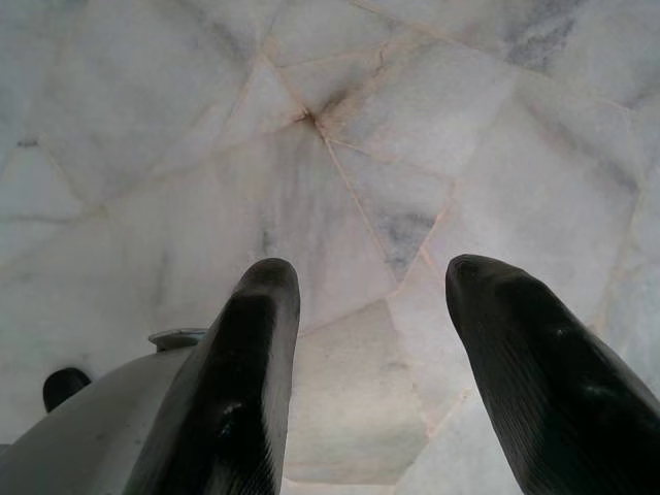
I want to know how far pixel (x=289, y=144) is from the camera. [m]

Around 0.674 meters.

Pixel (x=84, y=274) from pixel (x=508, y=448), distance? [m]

roughly 0.711 meters

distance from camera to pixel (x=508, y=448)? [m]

That's 0.075 meters.

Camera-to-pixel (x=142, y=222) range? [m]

Looks like 0.659 meters.

